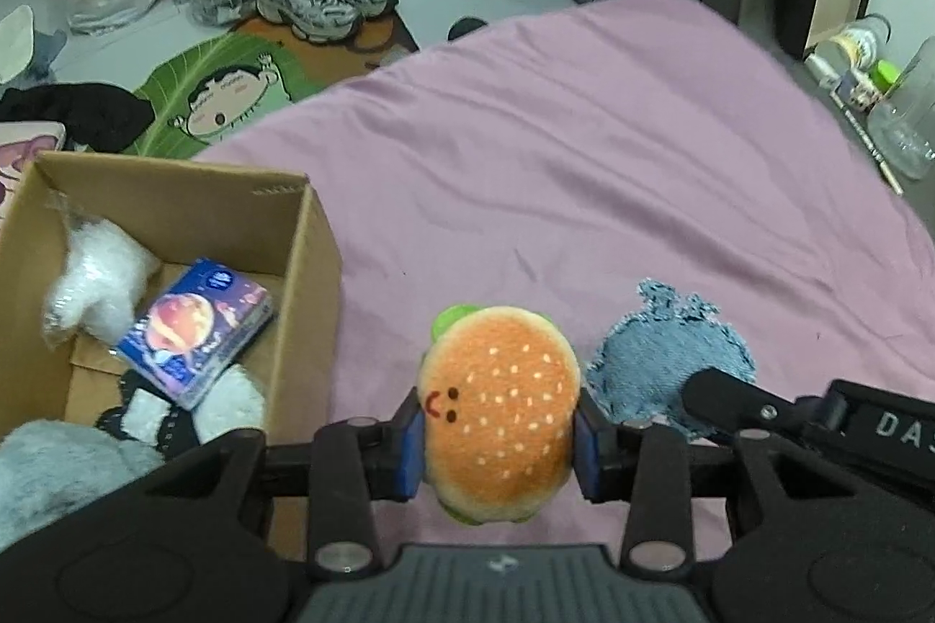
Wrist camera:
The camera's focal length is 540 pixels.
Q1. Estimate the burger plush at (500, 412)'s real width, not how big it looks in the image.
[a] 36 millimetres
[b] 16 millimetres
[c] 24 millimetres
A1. [a]

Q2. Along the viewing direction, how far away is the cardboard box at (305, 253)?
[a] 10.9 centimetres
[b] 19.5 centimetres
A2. [b]

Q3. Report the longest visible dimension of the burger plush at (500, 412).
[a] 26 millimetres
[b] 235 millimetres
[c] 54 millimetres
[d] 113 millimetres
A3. [c]

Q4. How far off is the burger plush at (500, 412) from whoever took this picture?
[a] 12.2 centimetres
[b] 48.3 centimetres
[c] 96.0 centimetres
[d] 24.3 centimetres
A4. [a]

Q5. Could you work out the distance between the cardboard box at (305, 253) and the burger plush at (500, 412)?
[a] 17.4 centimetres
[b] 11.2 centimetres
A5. [b]

